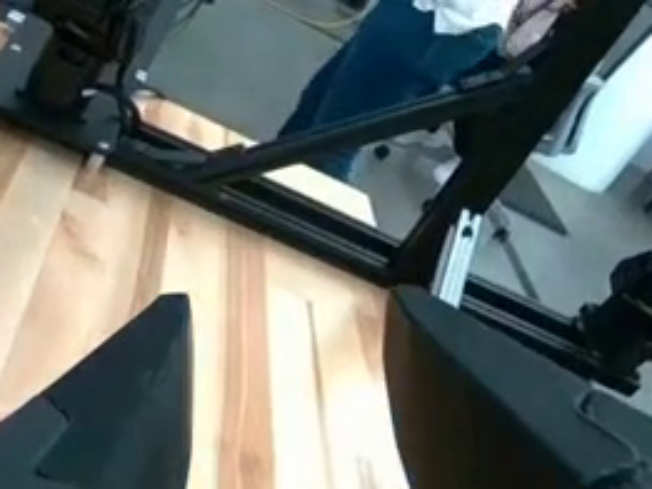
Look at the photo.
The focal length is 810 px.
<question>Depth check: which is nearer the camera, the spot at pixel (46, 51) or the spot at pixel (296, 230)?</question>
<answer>the spot at pixel (46, 51)</answer>
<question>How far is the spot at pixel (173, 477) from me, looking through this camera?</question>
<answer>3.4 in</answer>
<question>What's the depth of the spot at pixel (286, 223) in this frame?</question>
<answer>29.8 in</answer>
